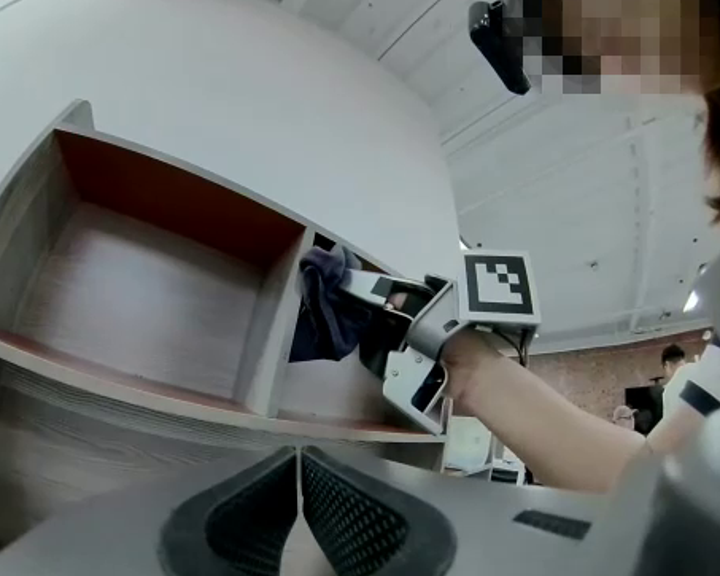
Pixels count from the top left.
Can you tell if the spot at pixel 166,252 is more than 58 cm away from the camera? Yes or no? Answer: no
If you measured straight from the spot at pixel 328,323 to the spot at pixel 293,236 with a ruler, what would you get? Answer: Straight line: 11.4 cm.
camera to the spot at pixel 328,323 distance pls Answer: About 25.0 cm from the camera.
